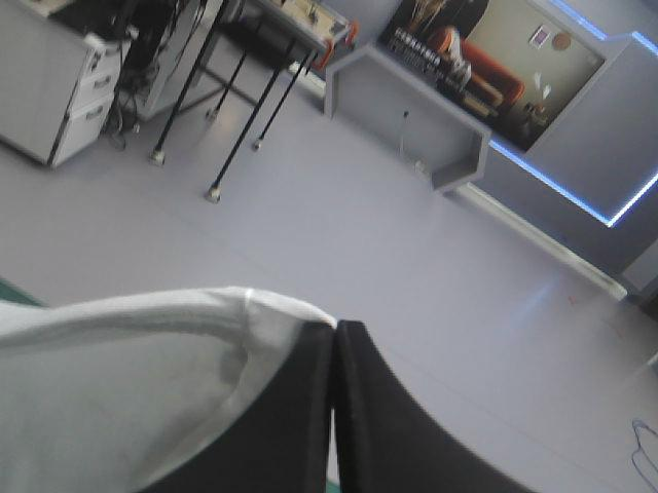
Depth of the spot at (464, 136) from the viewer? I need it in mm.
approximately 4741 millimeters
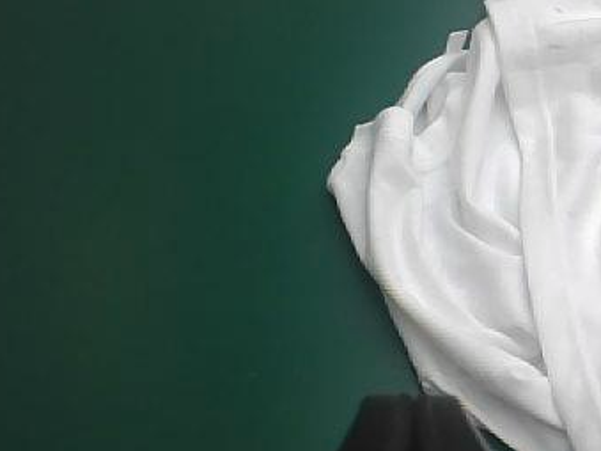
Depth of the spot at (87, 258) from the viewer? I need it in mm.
approximately 520 millimeters
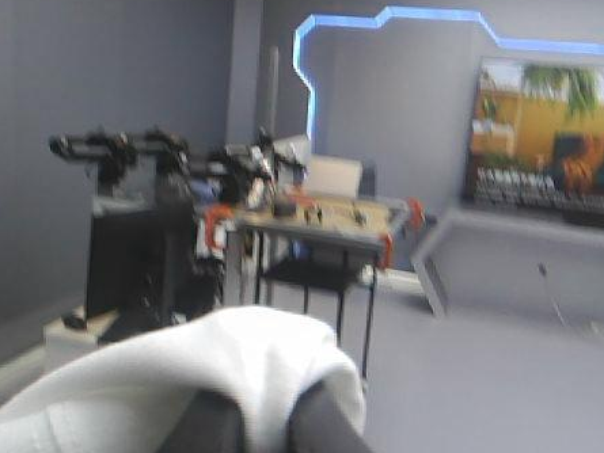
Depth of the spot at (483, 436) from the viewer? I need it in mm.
approximately 3162 millimeters
